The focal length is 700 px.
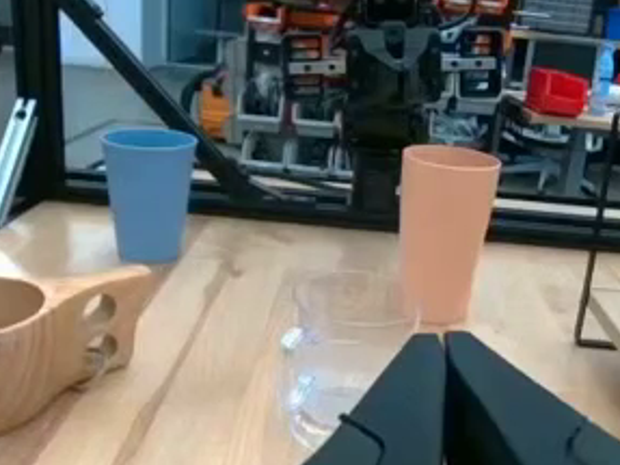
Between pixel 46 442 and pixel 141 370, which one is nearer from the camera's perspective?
pixel 46 442

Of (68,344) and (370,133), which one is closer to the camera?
(68,344)

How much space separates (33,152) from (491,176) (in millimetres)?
491

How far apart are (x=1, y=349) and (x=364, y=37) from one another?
35.6 centimetres

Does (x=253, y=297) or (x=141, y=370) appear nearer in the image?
(x=141, y=370)

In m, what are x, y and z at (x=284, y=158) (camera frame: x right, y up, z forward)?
(-0.082, 0.250, 2.404)

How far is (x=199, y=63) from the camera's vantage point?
5568 mm

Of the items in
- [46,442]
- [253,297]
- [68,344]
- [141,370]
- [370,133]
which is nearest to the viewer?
[46,442]

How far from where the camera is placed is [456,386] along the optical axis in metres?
0.085

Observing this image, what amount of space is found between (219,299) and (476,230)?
21.0 centimetres

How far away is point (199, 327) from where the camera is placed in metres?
0.519

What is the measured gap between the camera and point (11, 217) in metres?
0.721

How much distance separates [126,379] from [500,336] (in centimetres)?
27.6

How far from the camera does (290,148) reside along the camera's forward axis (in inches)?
94.21

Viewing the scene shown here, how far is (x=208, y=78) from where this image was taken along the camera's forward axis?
16.338 feet

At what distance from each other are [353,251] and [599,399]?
0.296m

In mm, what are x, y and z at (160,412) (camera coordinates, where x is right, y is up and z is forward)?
(-85, -104, 412)

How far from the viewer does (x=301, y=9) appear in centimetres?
240.1

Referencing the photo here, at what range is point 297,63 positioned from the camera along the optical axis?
2.371m

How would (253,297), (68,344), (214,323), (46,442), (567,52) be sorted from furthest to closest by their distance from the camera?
1. (567,52)
2. (253,297)
3. (214,323)
4. (68,344)
5. (46,442)

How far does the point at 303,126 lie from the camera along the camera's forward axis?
234.9 cm

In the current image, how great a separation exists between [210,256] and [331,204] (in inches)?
6.77

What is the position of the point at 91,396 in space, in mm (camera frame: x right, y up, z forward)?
(-128, -97, 423)
